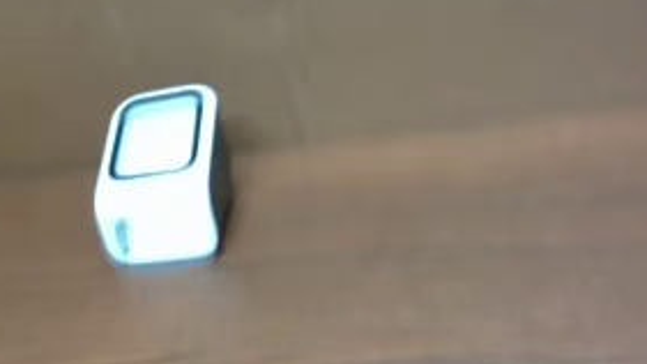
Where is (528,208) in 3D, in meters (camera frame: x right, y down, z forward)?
(0.132, 0.018, 0.527)

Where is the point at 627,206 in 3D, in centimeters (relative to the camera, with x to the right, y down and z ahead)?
(18.7, 1.6, 51.1)

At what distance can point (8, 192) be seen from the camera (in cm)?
70.2

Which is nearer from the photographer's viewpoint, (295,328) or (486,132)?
(295,328)

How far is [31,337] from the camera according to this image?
50.4 centimetres

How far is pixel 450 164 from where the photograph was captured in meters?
0.593

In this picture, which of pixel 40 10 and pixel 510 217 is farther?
pixel 40 10

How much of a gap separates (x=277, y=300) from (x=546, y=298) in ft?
0.527

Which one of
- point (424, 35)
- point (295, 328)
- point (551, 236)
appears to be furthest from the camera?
point (424, 35)

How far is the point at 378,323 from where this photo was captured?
45.8 centimetres

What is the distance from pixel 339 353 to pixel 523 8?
29.7cm

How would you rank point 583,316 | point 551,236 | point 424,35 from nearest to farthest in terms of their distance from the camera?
1. point 583,316
2. point 551,236
3. point 424,35

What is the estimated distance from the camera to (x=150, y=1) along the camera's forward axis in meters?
0.620

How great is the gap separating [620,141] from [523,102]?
79 millimetres

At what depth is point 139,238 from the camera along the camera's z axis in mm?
537

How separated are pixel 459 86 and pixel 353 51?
8.7 centimetres

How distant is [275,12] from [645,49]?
271 mm

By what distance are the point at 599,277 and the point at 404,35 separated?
242mm

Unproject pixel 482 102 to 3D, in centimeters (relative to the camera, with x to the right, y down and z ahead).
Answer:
(12.2, -6.2, 62.7)

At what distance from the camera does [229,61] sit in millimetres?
641

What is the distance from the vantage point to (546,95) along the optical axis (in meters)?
0.615

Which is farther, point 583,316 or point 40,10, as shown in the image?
point 40,10

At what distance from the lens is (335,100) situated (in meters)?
0.645
